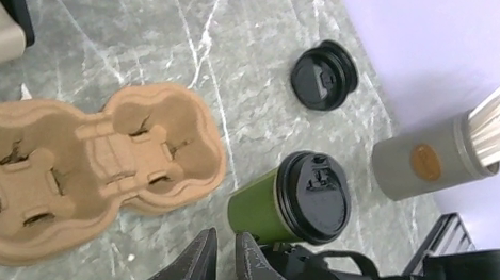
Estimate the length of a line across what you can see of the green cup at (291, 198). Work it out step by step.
Real size ~ 12.5 cm
Opposite edges: (230, 198), (350, 198)
Apparent size = 350 - 230 = 120 px
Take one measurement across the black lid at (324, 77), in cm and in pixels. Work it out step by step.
Real size ~ 9.0 cm
Opposite edges: (302, 54), (345, 98)
Apparent size = sqrt((345 - 302)**2 + (98 - 54)**2) = 62 px
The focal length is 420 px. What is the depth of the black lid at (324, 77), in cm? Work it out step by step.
Distance = focal length * real size / apparent size = 420 * 9.0 / 62 = 61.0 cm
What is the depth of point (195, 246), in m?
0.126
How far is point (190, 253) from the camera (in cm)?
11.8
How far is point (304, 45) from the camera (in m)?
0.637
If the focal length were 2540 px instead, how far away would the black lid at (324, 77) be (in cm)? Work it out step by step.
Distance = focal length * real size / apparent size = 2540 * 9.0 / 62 = 368.7 cm
